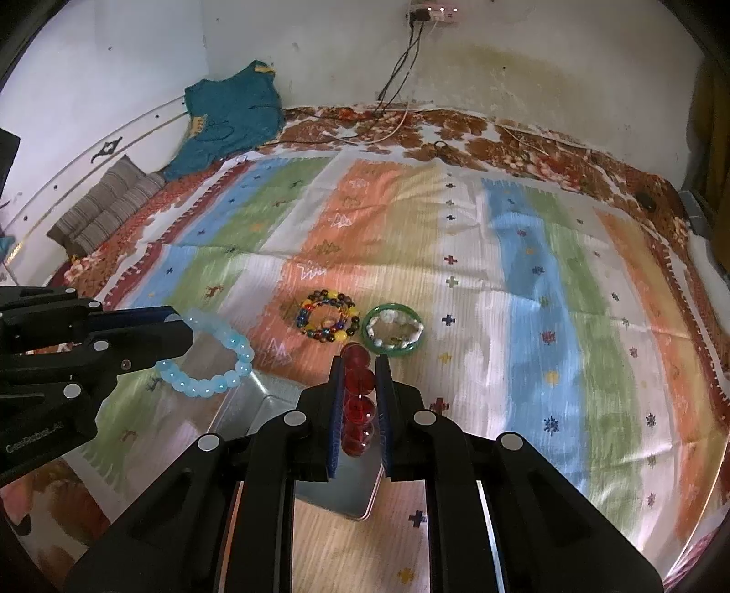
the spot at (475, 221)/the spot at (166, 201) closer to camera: The spot at (475, 221)
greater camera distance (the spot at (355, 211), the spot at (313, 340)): The spot at (355, 211)
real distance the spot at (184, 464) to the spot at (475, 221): 515 millimeters
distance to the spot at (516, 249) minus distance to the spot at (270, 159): -275 millimeters
